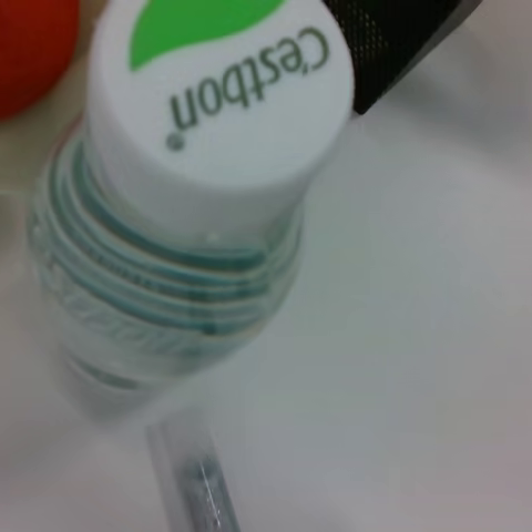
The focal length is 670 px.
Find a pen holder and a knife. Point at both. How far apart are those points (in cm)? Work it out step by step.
Pen holder: at (389, 45), depth ≈ 24.9 cm
Knife: at (195, 482), depth ≈ 24.3 cm
Gap across the image ≈ 17.3 cm
Depth gap = 24.9 - 24.3 = 0.6 cm
Straight-line distance = √(gap across the image² + depth gap²) = √(17.3² + 0.6²) = 17.3 cm
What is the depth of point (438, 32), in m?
0.242
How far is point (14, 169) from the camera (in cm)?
25.8
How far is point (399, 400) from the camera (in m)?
0.265
